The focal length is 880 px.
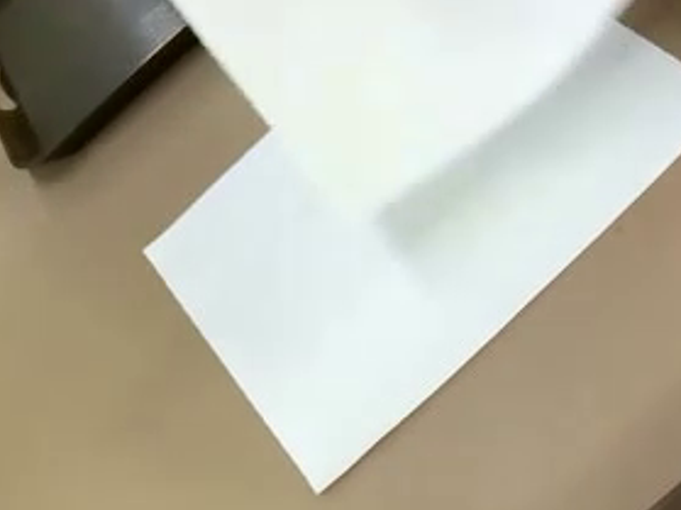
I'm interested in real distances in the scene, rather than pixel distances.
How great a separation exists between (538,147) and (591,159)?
31mm

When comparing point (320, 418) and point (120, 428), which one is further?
point (120, 428)

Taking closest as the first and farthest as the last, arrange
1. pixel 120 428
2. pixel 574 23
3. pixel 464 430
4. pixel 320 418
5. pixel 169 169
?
pixel 574 23 < pixel 464 430 < pixel 320 418 < pixel 120 428 < pixel 169 169

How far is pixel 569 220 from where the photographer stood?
434mm

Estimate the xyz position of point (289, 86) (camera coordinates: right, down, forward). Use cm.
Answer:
(-2.3, -7.6, 39.2)

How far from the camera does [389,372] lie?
1.448 ft

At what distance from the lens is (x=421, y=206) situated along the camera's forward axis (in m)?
0.476

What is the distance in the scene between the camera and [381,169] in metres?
0.383

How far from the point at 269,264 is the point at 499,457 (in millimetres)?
178

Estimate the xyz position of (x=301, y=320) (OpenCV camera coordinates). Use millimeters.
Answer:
(-21, 36, 477)

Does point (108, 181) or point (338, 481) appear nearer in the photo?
point (338, 481)

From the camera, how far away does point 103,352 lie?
1.737ft

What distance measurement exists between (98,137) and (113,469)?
25.0cm

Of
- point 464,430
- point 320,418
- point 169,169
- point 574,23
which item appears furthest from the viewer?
point 169,169

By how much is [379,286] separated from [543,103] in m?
0.135

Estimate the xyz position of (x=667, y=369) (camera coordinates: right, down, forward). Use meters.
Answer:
(0.150, 0.052, 0.382)

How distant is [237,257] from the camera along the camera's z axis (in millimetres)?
515

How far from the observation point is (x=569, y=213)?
1.431ft

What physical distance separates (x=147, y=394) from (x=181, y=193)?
133 mm

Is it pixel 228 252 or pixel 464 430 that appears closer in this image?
pixel 464 430

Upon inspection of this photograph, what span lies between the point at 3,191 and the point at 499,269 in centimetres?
40.0

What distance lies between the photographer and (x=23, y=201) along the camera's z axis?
0.628m

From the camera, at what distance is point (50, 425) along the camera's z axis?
52.5cm
